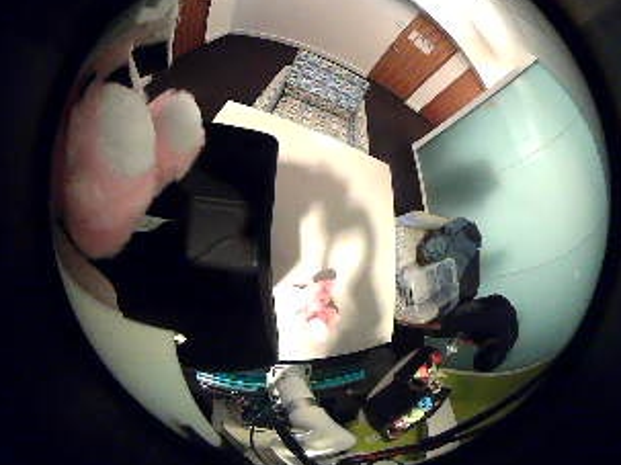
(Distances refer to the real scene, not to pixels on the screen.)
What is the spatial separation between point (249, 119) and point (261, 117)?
0.049m

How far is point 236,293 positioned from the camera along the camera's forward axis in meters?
0.335

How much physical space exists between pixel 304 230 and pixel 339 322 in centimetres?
31.4

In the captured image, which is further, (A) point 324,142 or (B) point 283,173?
(A) point 324,142

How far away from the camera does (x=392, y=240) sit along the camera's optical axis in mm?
588

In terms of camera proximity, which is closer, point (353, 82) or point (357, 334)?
point (357, 334)

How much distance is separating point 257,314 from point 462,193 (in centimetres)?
247.5

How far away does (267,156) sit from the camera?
21.1 centimetres

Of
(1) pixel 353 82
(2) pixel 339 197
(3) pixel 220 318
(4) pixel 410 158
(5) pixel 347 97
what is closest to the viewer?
(3) pixel 220 318

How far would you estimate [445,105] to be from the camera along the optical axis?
225.2 centimetres

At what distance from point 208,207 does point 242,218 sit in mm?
101

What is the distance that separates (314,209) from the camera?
19.47 inches

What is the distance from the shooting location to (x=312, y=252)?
18.55 inches

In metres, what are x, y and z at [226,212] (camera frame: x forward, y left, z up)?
(0.396, 0.231, 0.047)

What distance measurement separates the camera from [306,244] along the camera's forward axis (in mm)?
469

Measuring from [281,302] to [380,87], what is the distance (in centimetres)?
469.4

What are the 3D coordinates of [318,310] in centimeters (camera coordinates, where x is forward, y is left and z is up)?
(37.7, -1.7, -19.7)

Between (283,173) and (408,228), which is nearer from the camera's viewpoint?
(283,173)

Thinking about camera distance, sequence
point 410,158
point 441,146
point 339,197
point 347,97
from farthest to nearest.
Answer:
1. point 410,158
2. point 441,146
3. point 347,97
4. point 339,197

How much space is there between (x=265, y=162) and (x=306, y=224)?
0.271 meters

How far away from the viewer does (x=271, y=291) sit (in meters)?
0.154

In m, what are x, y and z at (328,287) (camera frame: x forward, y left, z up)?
(0.390, -0.044, -0.142)

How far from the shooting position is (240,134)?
16.6cm
